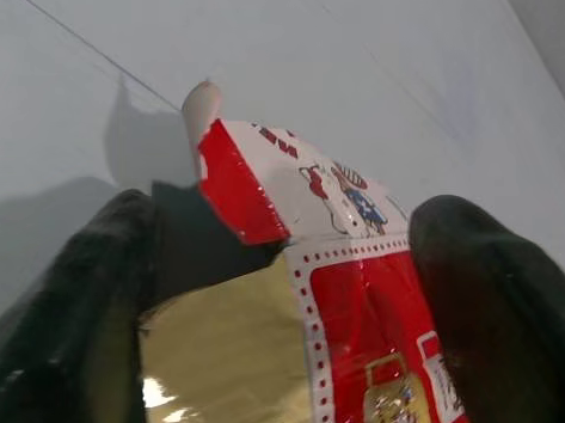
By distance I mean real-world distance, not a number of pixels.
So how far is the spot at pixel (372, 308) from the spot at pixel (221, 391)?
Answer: ~40 mm.
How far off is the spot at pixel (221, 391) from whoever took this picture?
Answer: ~86 mm.
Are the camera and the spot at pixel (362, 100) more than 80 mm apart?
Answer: Yes.
